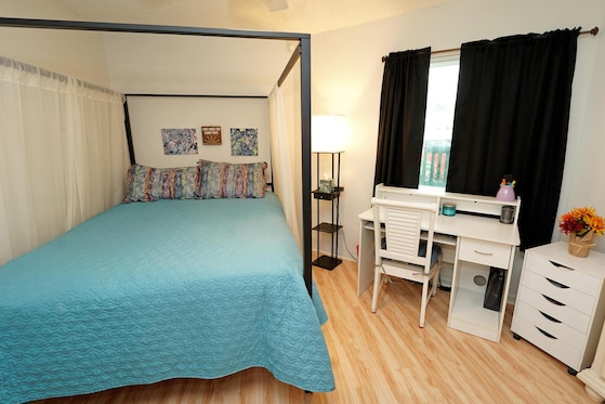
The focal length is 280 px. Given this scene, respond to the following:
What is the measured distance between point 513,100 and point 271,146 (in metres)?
2.31

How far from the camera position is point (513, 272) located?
2263 mm

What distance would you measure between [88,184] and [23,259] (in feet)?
3.43

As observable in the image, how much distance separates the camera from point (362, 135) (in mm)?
2840

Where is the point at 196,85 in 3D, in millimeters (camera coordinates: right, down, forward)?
(-1186, -1317, 3135)

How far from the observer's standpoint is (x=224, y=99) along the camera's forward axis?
319 centimetres

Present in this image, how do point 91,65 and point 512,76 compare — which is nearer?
point 512,76

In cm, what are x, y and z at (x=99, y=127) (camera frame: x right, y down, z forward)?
(-185, -68, 258)

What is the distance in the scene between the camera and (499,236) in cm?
181

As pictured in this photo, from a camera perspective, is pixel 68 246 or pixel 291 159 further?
pixel 291 159

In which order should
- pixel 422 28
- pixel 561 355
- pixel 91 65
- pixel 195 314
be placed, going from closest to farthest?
pixel 195 314 → pixel 561 355 → pixel 422 28 → pixel 91 65

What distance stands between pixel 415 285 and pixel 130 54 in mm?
3790

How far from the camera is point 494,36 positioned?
6.70ft

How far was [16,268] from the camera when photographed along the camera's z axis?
1439 mm

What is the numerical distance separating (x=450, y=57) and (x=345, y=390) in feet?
8.46

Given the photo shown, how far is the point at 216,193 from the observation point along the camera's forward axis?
2929mm

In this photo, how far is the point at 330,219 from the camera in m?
3.26

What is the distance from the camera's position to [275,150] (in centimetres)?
276

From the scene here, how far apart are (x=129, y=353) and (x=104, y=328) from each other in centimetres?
17

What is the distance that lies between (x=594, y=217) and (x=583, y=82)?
37.8 inches

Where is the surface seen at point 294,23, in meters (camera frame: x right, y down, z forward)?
(-0.07, -1.72, 2.64)

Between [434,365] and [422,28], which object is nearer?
[434,365]

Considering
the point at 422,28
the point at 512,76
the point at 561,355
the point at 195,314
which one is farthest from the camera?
the point at 422,28
